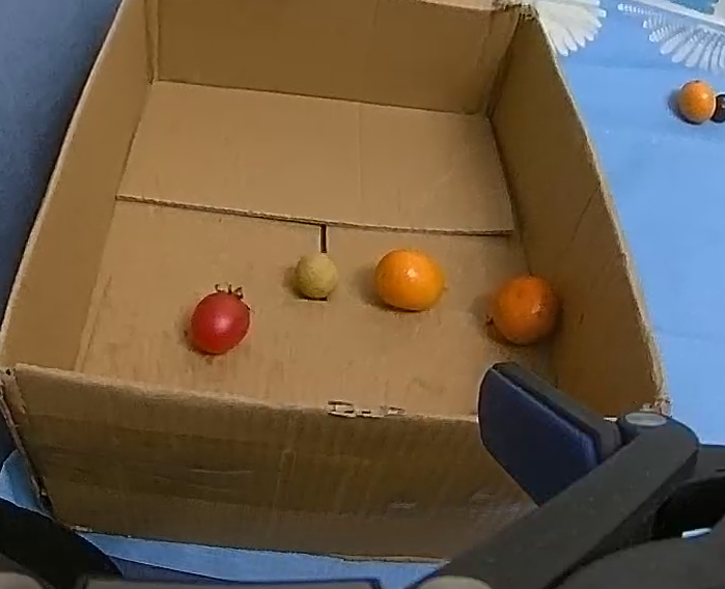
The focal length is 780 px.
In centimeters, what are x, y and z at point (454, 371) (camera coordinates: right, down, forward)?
(5.3, 4.4, 43.9)

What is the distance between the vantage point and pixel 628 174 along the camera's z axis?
62.0 centimetres

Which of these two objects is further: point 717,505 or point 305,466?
point 305,466

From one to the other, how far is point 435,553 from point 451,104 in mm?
345

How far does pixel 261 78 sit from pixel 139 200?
150 millimetres

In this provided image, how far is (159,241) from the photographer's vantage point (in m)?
0.465

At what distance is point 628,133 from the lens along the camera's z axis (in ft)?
2.150

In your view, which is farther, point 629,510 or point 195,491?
point 195,491

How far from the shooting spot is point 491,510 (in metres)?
0.355

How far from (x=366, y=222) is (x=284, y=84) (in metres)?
0.142

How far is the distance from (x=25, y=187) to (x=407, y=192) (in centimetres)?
25.5

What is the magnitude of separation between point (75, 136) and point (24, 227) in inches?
2.51

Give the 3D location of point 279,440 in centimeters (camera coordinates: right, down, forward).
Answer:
(-3.2, 5.9, 30.4)

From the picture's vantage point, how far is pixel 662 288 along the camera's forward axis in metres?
0.544

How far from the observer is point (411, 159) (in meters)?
0.552

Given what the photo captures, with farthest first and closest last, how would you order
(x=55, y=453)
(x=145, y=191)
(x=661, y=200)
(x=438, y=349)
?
(x=661, y=200)
(x=145, y=191)
(x=438, y=349)
(x=55, y=453)

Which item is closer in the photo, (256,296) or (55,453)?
(55,453)

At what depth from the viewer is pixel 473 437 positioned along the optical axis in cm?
30.6

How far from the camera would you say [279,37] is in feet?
1.763

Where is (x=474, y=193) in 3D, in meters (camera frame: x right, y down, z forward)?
(0.079, -0.069, 0.535)

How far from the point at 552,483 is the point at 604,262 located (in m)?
0.295

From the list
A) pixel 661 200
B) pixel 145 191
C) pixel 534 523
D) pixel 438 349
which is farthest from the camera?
pixel 661 200

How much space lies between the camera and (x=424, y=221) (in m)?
0.512
